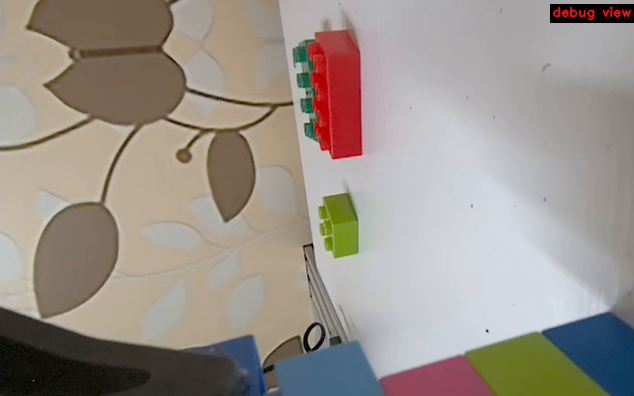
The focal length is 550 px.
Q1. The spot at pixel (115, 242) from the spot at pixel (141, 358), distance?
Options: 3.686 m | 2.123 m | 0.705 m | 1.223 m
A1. 0.705 m

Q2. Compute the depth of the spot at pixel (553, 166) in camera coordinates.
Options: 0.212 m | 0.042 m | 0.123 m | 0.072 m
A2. 0.123 m

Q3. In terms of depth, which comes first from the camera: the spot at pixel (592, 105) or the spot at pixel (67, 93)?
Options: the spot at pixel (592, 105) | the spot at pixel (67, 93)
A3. the spot at pixel (592, 105)

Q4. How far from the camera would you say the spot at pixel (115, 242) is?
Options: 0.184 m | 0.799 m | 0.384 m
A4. 0.799 m

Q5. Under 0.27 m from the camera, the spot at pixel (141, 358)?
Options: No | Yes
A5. Yes

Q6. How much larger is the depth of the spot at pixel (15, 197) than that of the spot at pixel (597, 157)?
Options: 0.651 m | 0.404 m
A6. 0.651 m

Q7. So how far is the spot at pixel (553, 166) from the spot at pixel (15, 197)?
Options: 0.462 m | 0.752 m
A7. 0.752 m

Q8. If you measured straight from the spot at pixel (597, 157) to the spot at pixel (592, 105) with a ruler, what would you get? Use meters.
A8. 0.010 m

